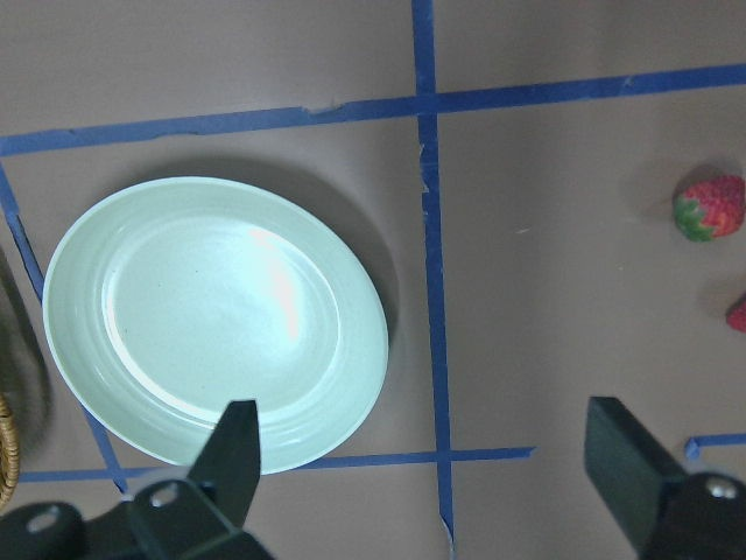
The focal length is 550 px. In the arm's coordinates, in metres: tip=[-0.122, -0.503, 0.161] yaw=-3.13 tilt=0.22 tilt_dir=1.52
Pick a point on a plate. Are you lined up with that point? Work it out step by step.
Plate: at (198, 292)
Going straight down, the gripper lands at: (411, 228)
Gap right in the picture ≈ -0.124 m
Gap up in the picture ≈ -0.037 m
Picture right, in the arm's axes = (cos(yaw), sin(yaw)) = (cos(-3.13), sin(-3.13)) = (-1.000, -0.012)
Picture up, in the arm's axes = (-sin(yaw), cos(yaw)) = (0.012, -1.000)
Move = gap right × picture right + gap up × picture up = -0.124 × (-1.000, -0.012) + (-0.037) × (0.012, -1.000) = (0.124, 0.038) m
Target = tip + move = (-0.122, -0.503) + (0.124, 0.038) = (0.002, -0.465) m
Distance to move = √(0.124² + 0.038²) = 0.130 m
Lined up (within 0.02 m)? 0.130 ≥ 0.02, so no
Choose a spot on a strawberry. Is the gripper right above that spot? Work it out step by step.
Strawberry: at (708, 210)
Going straight down, the gripper lands at: (411, 228)
Gap right in the picture ≈ 0.148 m
Gap up in the picture ≈ 0.015 m
Picture right, in the arm's axes = (cos(yaw), sin(yaw)) = (cos(-3.13), sin(-3.13)) = (-1.000, -0.012)
Picture up, in the arm's axes = (-sin(yaw), cos(yaw)) = (0.012, -1.000)
Move = gap right × picture right + gap up × picture up = 0.148 × (-1.000, -0.012) + 0.015 × (0.012, -1.000) = (-0.148, -0.017) m
Target = tip + move = (-0.122, -0.503) + (-0.148, -0.017) = (-0.270, -0.520) m
Distance to move = √((-0.148)² + (-0.017)²) = 0.149 m
Lined up (within 0.02 m)? 0.149 ≥ 0.02, so no
